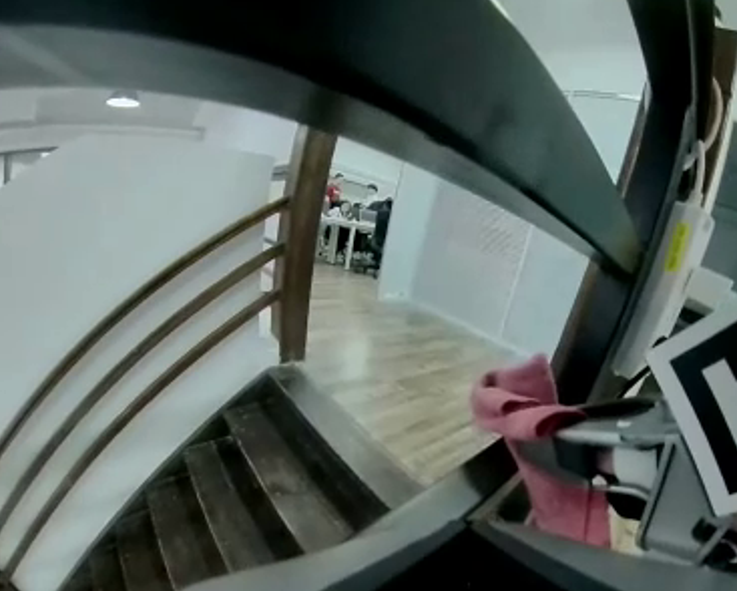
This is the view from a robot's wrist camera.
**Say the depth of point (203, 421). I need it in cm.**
127.7cm

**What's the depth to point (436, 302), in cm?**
284.3cm

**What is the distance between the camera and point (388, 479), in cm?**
78.4cm

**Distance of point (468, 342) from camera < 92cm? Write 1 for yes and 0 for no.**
0

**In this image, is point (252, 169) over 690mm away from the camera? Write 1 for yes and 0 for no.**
1

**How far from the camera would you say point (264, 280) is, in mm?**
1427mm

